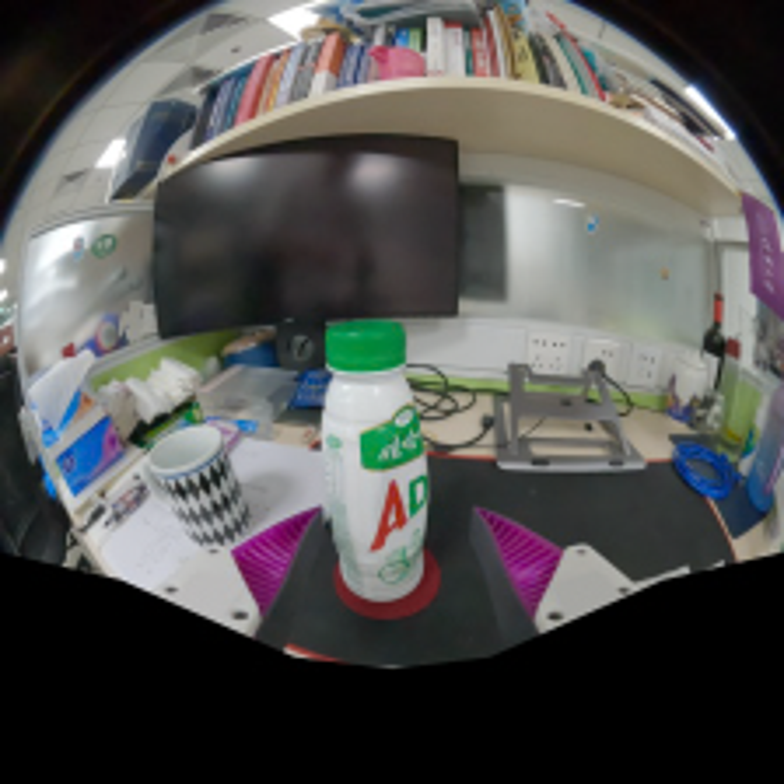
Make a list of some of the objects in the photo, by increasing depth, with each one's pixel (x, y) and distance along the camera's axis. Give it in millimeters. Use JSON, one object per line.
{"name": "white bottle", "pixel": [372, 439], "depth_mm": 123}
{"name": "black and white cup", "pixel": [187, 470], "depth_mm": 186}
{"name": "red round coaster", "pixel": [428, 586], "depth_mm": 211}
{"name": "gray laptop stand", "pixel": [516, 453], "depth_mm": 373}
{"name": "black monitor", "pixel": [323, 229], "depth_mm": 418}
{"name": "white power socket", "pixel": [645, 358], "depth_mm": 457}
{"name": "white power socket", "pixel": [610, 355], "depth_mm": 480}
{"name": "white power socket", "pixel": [547, 351], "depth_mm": 514}

